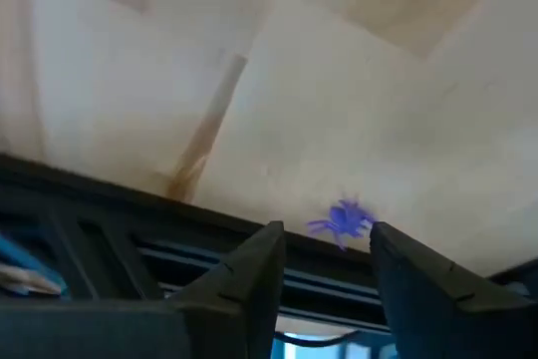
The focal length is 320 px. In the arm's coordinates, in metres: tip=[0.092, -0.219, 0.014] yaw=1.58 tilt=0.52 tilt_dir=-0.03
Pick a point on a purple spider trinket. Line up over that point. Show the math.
Purple spider trinket: at (344, 219)
Going straight down, the gripper lands at: (329, 175)
Error right in the image ≈ 0.010 m
Error up in the image ≈ -0.033 m
Image right, in the arm's axes = (cos(yaw), sin(yaw)) = (cos(1.58), sin(1.58)) = (-0.009, 1.000)
Image up, in the arm's axes = (-sin(yaw), cos(yaw)) = (-1.000, -0.009)
Move = error right · image right + error up · image up = 0.010 · (-0.009, 1.000) + (-0.033) · (-1.000, -0.009) = (0.033, 0.010) m
New position = tip + move = (0.092, -0.219) + (0.033, 0.010) = (0.125, -0.209) m
Distance to move = √(0.033² + 0.010²) = 0.034 m
Lined up before moving (within 0.02 m)? 0.034 ≥ 0.02, so no
